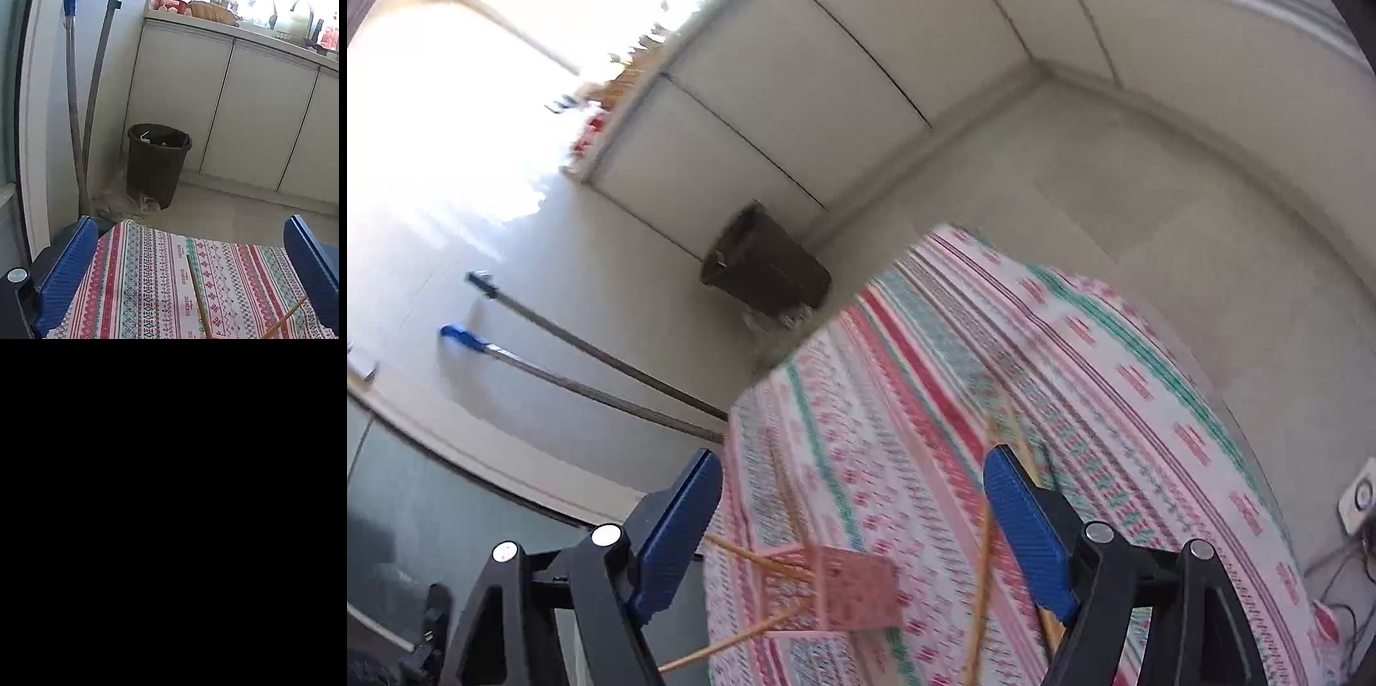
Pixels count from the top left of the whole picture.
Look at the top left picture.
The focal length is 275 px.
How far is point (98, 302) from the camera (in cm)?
39.2
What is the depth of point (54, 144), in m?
0.615
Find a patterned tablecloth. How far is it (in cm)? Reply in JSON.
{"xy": [139, 307], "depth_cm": 40.5}
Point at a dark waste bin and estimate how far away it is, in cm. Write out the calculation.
Position in the image: (158, 163)
Endpoints: (128, 154), (180, 173)
Size in the image = sqrt((180 - 128)^2 + (173 - 154)^2) = 55 px
Physical size: about 22.2 cm
Distance from the camera = focal length * physical size / size in the image = 275 * 22.2 / 55 = 111.0 cm
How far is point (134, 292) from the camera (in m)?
0.429
